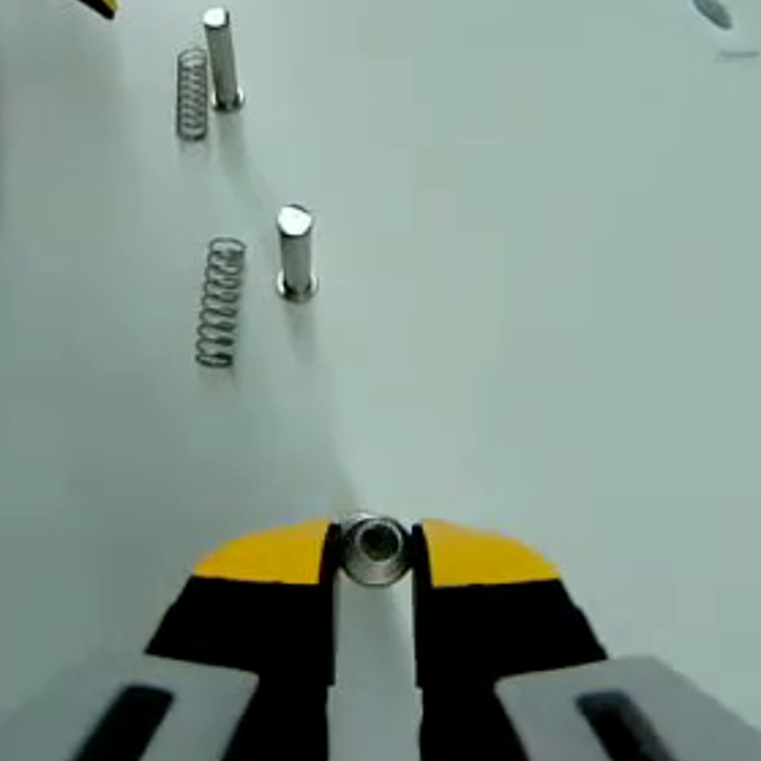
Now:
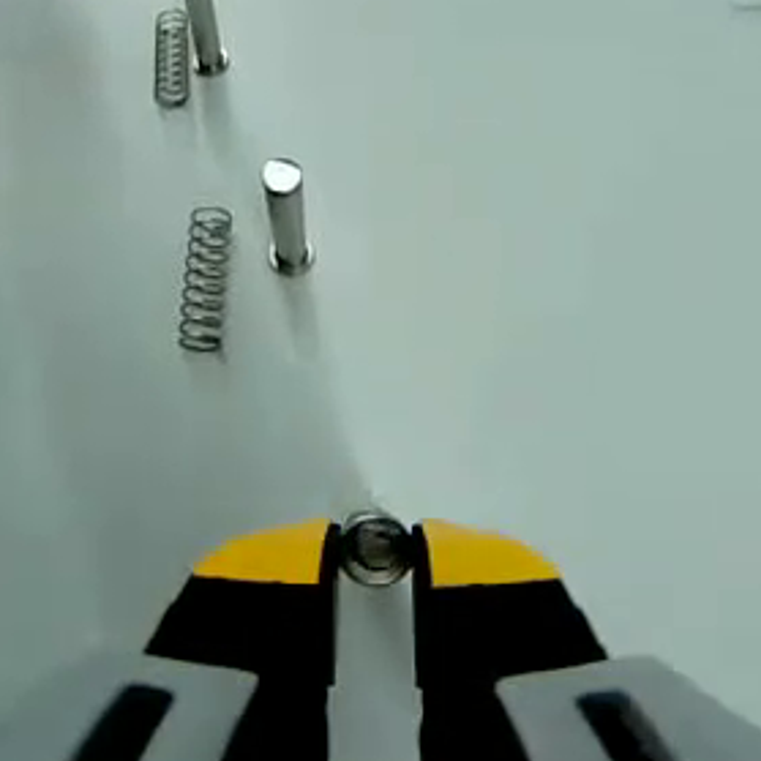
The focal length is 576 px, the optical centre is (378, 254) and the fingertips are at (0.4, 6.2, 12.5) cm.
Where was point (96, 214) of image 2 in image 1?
[120, 237]
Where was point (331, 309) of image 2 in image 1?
[331, 335]
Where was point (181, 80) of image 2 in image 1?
[200, 115]
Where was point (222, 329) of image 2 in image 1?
[233, 347]
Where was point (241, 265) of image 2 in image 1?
[252, 291]
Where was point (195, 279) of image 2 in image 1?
[211, 303]
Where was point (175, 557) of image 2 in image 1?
[177, 558]
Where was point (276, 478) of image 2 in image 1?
[278, 484]
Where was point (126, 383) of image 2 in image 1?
[145, 393]
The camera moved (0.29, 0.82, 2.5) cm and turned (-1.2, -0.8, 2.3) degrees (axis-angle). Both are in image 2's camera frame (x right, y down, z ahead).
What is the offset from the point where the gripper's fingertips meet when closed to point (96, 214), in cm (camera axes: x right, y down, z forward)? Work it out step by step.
Match in image 1: (120, 237)
Lens distortion: too large to triangulate
Depth by eye ≈ 21.5 cm
Right of the camera ≈ -11.5 cm
Down from the camera ≈ -1.7 cm
From the fingertips = (right, down, depth) - fingertips = (-11.5, -1.7, 21.5) - (0.4, 6.2, 12.5) = (-11.9, -7.9, 9.0) cm
Between the fingers? no
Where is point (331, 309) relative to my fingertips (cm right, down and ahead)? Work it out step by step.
Match in image 1: (331, 335)
Lens distortion: too large to triangulate
Depth by eye ≈ 20.8 cm
Right of the camera = (x - centre x) · depth / focal length = (331 - 378) · 20.8 / 576 = -1.7 cm
Down from the camera = (y - centre y) · depth / focal length = (309 - 254) · 20.8 / 576 = 2.0 cm
From the fingertips = (right, down, depth) - fingertips = (-1.7, 2.0, 20.8) - (0.4, 6.2, 12.5) = (-2.1, -4.2, 8.3) cm
Between the fingers? no
